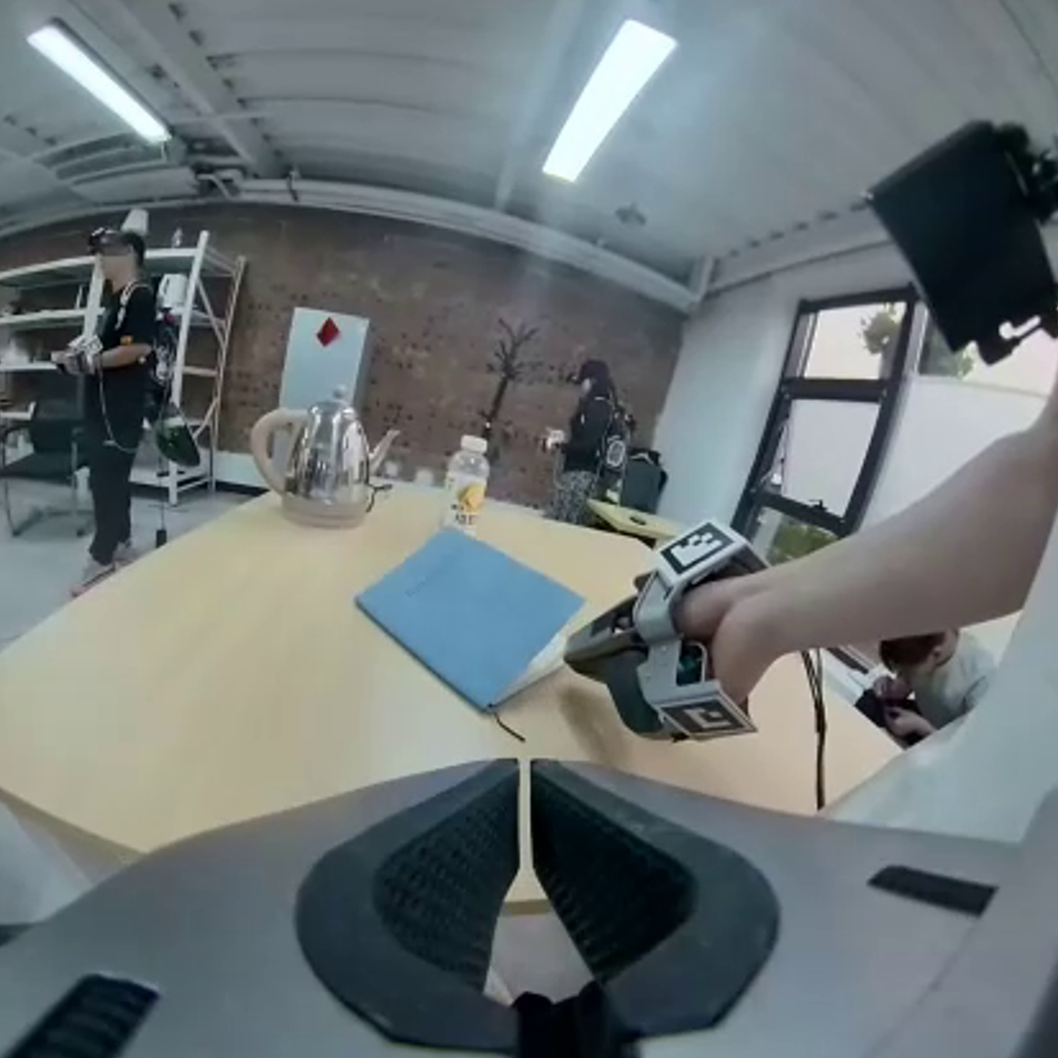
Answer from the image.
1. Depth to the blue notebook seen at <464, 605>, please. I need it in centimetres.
Approx. 38.4 centimetres
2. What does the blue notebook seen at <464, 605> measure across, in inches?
Approx. 5.4 inches
